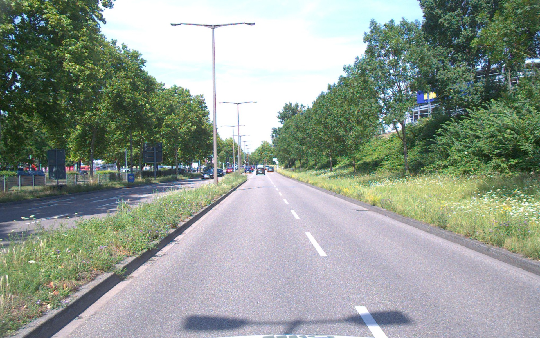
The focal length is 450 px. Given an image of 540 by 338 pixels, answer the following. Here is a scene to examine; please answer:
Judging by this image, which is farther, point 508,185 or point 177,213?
point 508,185

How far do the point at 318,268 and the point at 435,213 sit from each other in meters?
5.63

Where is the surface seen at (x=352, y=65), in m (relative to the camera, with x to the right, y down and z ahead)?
(4.81, -5.91, 27.97)

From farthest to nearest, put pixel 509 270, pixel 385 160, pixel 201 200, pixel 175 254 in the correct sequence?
pixel 385 160
pixel 201 200
pixel 175 254
pixel 509 270

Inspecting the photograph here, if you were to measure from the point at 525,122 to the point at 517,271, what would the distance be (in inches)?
562

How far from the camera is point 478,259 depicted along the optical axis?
7.71 meters

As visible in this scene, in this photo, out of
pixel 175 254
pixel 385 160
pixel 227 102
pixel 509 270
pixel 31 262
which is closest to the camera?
pixel 31 262

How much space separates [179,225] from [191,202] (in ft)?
15.6

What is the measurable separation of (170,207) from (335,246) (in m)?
4.86

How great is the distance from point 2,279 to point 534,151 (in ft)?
61.9

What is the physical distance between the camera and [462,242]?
933cm

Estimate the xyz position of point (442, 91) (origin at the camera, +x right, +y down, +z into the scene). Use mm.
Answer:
(10665, -4547, 28878)

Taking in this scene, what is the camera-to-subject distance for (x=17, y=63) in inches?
872

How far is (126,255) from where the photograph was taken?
22.9 feet

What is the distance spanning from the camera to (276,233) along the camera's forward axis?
35.4 feet

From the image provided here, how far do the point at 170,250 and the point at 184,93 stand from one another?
242 feet

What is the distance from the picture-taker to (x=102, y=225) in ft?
28.2

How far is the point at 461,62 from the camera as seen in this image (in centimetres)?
2888

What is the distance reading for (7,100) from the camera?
2504 cm

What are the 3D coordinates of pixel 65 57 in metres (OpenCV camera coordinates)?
(-10.95, -5.46, 23.83)

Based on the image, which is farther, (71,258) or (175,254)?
(175,254)

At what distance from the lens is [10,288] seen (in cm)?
466

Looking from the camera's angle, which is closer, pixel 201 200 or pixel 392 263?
pixel 392 263
